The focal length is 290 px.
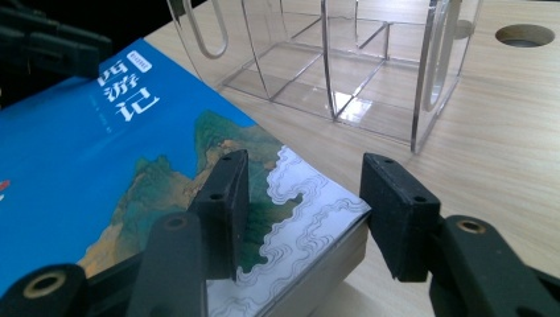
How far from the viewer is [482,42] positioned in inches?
12.11

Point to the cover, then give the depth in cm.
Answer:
[81, 151], 16.5 cm

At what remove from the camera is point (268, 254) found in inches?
3.34

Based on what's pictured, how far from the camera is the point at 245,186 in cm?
9.0

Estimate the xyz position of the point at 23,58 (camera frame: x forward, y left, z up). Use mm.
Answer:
(189, 170, 66)

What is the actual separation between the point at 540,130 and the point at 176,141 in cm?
26.4

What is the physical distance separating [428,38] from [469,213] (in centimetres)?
11.7

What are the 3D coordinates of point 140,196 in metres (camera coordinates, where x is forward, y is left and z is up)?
(0.116, 0.056, -0.015)

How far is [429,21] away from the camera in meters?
0.15

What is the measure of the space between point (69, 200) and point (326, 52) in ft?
0.63

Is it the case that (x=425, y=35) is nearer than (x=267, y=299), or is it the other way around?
(x=267, y=299)

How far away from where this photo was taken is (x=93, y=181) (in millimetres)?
137

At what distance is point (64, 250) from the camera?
0.10 m

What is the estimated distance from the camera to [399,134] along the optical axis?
0.25 m

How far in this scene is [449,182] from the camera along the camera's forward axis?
0.21 metres

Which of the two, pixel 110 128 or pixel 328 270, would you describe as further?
pixel 110 128

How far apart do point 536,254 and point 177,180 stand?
202mm

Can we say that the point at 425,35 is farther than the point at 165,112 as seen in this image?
No
